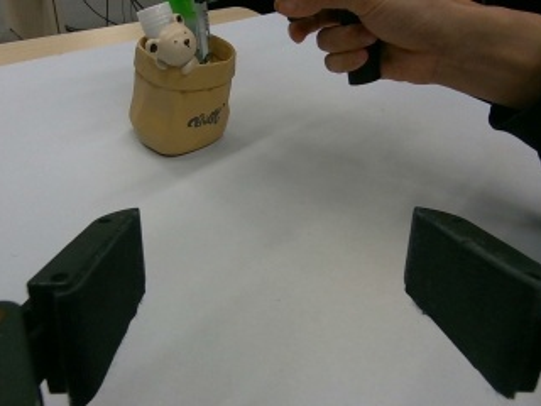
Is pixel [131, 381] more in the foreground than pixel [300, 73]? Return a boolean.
true
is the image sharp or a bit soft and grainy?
a bit soft and grainy
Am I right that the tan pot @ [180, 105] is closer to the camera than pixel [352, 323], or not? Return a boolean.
false
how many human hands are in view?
one
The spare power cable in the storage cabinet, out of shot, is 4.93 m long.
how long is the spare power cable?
4.93 m
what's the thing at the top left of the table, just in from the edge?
tan holder with a small animal figure on it
